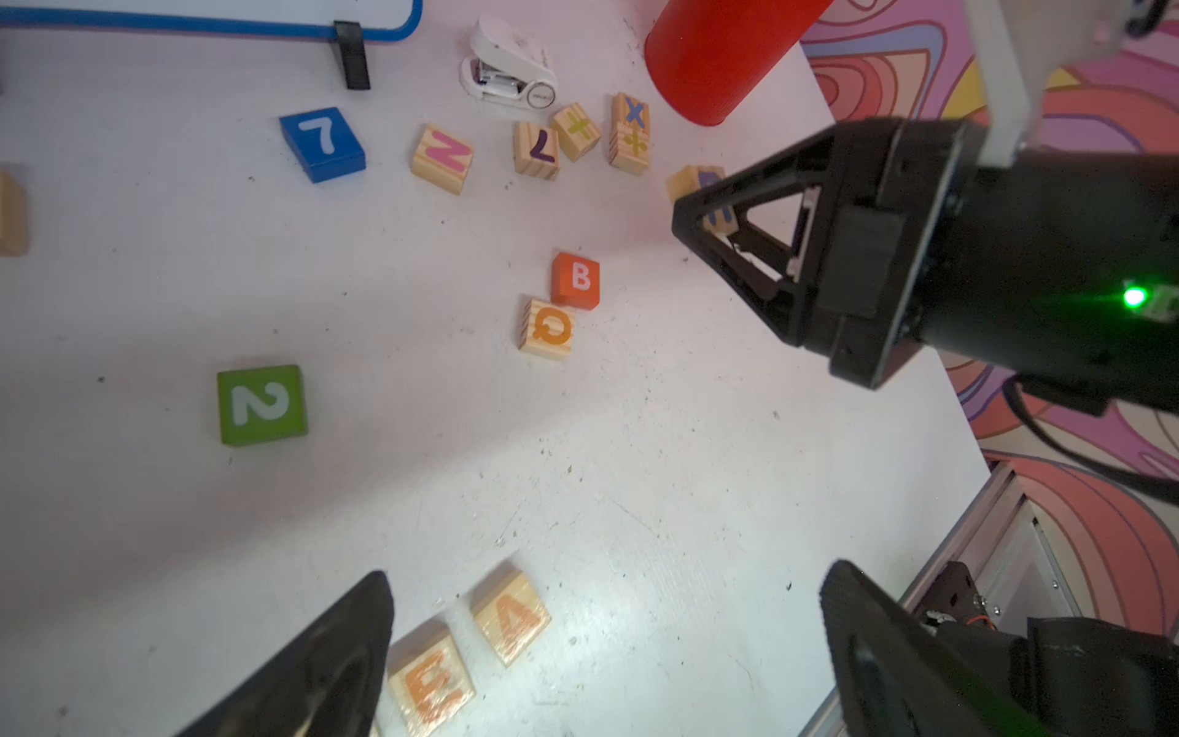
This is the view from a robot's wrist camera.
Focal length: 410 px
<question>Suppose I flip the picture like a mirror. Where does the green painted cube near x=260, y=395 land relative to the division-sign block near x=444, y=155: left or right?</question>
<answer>right</answer>
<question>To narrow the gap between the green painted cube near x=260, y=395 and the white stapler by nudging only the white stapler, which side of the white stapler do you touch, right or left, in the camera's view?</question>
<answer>right</answer>
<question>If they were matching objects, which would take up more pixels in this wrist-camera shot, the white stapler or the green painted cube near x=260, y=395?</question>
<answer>the green painted cube</answer>
